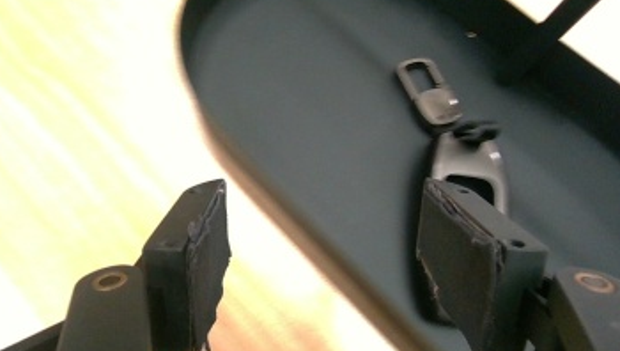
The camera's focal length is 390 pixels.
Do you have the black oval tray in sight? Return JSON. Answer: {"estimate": true}
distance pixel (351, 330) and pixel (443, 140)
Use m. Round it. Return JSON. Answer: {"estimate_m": 0.10}
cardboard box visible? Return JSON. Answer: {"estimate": false}
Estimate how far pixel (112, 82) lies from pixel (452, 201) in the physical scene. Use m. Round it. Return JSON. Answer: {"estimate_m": 0.19}
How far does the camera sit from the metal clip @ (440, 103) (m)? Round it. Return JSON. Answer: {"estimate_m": 0.21}
